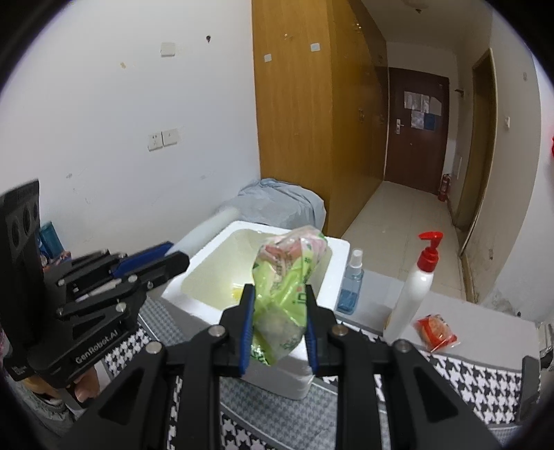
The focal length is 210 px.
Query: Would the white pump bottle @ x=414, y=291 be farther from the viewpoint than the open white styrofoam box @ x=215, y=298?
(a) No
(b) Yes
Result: a
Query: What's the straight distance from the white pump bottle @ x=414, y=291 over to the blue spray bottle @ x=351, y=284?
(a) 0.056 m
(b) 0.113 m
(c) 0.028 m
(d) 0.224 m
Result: b
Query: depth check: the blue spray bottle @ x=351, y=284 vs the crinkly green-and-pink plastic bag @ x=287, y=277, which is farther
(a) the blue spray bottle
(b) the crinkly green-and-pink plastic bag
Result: a
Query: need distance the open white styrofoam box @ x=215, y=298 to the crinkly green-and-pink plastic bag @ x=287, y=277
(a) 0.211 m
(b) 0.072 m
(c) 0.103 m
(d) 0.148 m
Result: a
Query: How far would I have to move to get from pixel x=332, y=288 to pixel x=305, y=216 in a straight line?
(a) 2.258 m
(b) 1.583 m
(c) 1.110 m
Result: c
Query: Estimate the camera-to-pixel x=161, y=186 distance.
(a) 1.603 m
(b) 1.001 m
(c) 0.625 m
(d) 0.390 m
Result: b
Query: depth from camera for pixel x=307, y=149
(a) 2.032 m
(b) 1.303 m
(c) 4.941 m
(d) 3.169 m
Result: b
